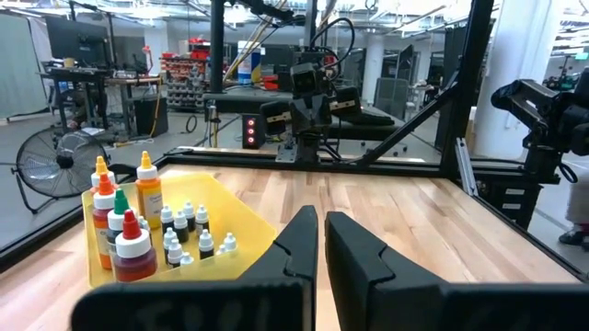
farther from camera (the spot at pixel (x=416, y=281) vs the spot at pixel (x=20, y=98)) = The spot at pixel (x=20, y=98).
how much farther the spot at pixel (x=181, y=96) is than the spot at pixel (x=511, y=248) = 13.4 ft.
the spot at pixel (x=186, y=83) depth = 14.7 ft.
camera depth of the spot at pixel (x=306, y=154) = 2.7 ft.
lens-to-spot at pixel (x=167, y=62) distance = 14.4 ft.
